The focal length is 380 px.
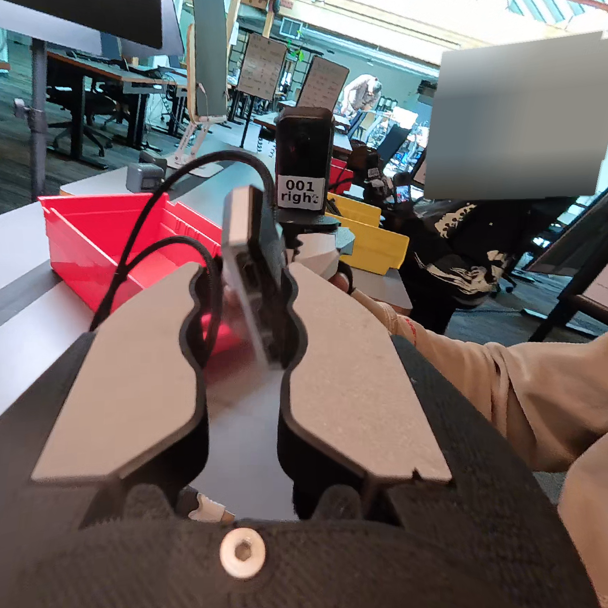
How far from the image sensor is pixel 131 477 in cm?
6.1

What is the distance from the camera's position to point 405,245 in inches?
33.34

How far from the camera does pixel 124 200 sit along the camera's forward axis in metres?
0.551

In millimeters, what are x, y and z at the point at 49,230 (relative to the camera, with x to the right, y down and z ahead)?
(-341, -99, 457)

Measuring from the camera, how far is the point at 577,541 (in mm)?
369

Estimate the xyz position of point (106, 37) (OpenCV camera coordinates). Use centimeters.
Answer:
(-212.3, -287.6, 370.6)

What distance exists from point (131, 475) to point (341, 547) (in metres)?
0.035

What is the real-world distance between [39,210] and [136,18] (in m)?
0.398

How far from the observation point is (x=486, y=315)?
3.062 meters

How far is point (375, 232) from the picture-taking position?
82.5 cm

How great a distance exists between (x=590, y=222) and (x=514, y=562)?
3.124 feet

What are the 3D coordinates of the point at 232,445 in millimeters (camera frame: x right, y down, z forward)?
(-74, 140, 375)

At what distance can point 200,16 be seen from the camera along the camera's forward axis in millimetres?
938

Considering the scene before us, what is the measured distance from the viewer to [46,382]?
2.84 inches

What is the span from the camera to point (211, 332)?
180 millimetres

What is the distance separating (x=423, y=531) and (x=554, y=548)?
18mm
